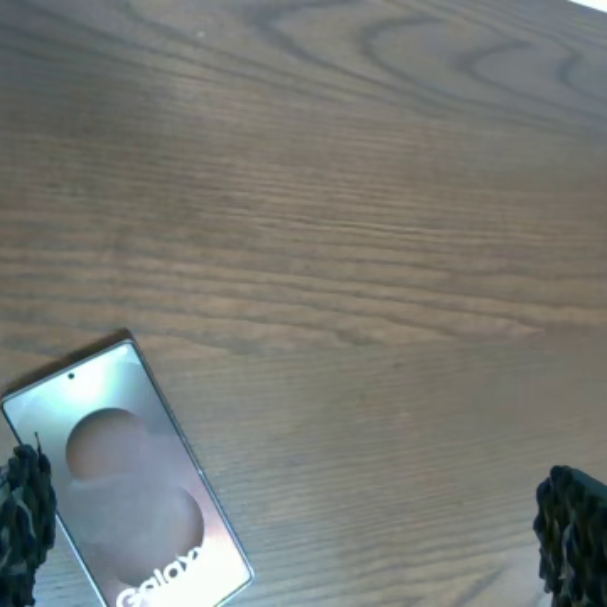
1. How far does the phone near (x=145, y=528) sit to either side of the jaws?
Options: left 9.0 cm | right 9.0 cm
left 9.0 cm
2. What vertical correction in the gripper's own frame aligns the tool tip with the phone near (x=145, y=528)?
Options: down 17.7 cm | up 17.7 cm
down 17.7 cm
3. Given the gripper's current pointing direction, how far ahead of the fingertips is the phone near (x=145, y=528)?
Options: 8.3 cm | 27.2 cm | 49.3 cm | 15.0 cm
15.0 cm
